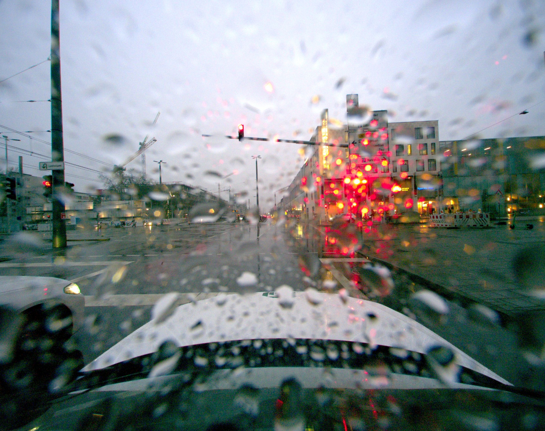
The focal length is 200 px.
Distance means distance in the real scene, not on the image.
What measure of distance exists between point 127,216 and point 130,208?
8.72 m

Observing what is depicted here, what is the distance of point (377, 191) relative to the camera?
1762 inches

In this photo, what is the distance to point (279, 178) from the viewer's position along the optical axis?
56531mm

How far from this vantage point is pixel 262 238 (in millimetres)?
13115

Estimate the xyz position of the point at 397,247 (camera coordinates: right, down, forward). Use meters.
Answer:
(4.96, 1.36, 8.36)

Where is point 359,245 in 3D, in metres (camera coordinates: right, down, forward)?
(3.94, 1.49, 9.72)

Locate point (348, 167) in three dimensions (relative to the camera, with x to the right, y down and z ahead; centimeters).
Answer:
(381, -243, 1084)

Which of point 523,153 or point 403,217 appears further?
point 523,153

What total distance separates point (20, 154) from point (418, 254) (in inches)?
680

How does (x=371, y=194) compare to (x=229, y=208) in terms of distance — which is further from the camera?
(x=371, y=194)

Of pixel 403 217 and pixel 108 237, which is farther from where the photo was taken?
pixel 403 217

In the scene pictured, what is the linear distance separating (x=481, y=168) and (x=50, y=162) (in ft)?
229

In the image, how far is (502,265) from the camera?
198 inches

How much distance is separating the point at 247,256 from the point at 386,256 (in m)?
4.82

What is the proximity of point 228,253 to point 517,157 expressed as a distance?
233 ft

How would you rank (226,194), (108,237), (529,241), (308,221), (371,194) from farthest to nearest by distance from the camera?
(308,221)
(371,194)
(226,194)
(108,237)
(529,241)

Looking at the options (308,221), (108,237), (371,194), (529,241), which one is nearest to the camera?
(529,241)

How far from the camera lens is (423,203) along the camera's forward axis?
47463 mm

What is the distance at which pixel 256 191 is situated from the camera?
45880mm

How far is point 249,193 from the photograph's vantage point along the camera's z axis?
39824mm

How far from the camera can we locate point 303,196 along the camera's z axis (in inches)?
2228

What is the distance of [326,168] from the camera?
11091 millimetres

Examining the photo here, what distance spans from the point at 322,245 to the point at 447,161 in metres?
34.9
